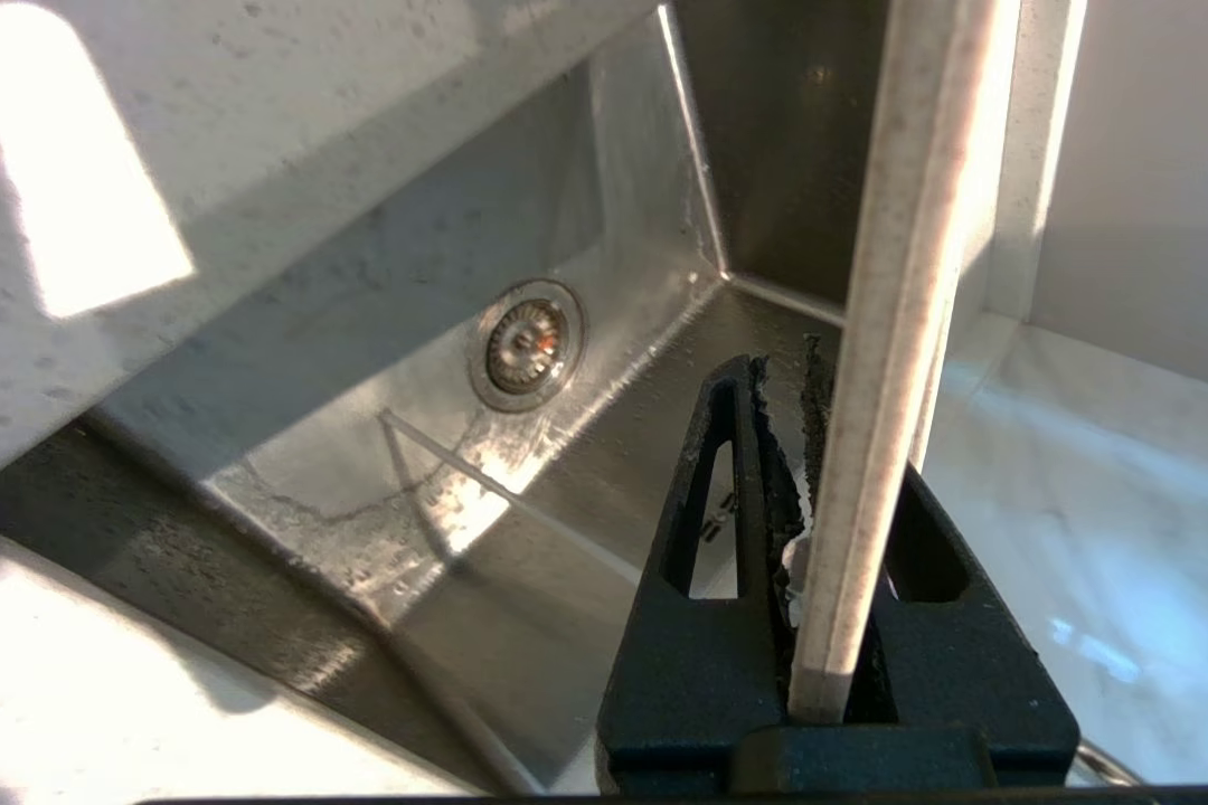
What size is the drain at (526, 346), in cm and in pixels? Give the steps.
Real size ~ 11.3 cm
Endpoints: (478, 394), (574, 299)
Size in the image = sqrt((574 - 478)**2 + (394 - 299)**2) = 135 px
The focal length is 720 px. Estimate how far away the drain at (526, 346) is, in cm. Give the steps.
Distance = focal length * real size / size in the image = 720 * 11.3 / 135 = 60.3 cm
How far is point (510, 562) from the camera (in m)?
0.610
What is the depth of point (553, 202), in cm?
55.9
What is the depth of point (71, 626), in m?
0.207
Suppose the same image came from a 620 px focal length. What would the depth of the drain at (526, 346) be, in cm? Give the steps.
Distance = focal length * real size / size in the image = 620 * 11.3 / 135 = 51.9 cm
